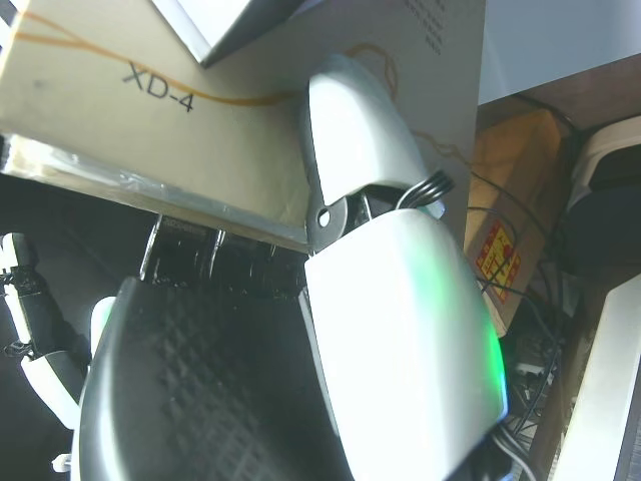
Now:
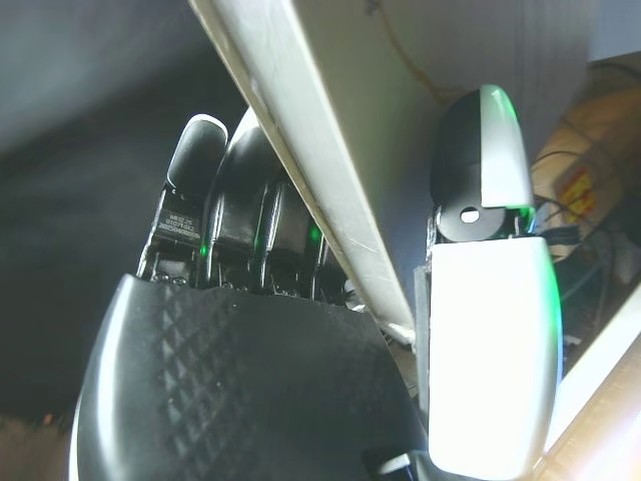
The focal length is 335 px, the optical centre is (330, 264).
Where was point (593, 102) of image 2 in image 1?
[485, 139]
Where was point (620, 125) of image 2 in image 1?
[522, 161]
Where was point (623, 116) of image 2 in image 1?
[522, 150]
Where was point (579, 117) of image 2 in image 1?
[474, 160]
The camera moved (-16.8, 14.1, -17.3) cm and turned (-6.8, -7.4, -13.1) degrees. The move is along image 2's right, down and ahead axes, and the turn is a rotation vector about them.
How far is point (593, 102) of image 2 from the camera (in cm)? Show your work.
In image 1: (485, 139)
Lens distortion: too large to triangulate
Estimated depth ≈ 75.1 cm
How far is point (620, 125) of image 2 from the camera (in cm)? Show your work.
In image 1: (522, 161)
Lens distortion: too large to triangulate
Estimated depth ≈ 69.8 cm
